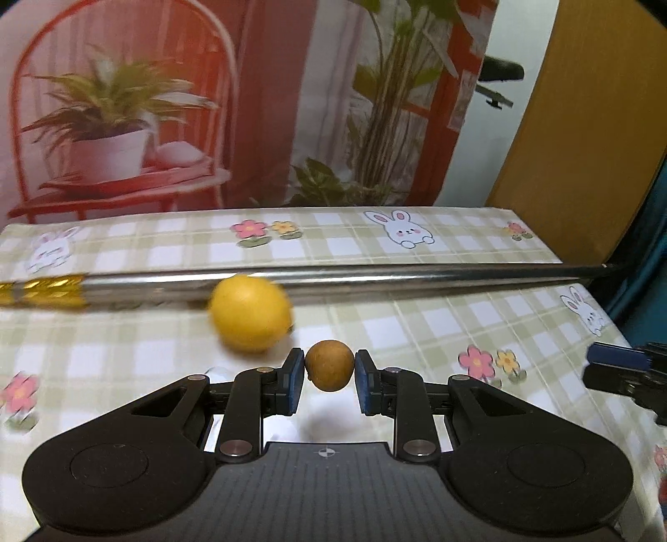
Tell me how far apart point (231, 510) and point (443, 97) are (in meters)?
0.70

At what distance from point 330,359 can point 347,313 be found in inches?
5.41

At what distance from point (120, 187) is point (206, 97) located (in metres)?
0.21

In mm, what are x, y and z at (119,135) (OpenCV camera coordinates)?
(-335, -235, 378)

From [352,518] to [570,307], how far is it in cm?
46.7

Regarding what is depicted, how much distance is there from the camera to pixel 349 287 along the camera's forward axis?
0.914ft

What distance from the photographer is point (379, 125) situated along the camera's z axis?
541 mm

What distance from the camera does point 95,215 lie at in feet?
1.46

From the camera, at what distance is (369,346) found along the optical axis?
0.26 meters

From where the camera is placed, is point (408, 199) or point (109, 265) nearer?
point (109, 265)

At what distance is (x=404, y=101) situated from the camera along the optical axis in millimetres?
516

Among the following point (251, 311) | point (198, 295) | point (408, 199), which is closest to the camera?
point (251, 311)

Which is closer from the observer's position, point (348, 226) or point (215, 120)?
point (348, 226)

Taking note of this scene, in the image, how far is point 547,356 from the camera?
0.904ft

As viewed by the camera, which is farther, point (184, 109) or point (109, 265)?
point (184, 109)

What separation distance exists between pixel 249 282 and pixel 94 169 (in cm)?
43.0

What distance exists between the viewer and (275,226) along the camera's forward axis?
1.178 feet

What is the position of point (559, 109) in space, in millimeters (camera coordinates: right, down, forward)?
(432, -318, 386)

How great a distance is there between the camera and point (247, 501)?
0.04 m

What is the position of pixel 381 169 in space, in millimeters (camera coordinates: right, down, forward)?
(114, -233, 616)

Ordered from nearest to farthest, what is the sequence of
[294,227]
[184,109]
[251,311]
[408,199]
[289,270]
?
1. [251,311]
2. [289,270]
3. [294,227]
4. [184,109]
5. [408,199]

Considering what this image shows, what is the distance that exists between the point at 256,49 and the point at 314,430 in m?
0.50

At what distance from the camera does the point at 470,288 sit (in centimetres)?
33.4
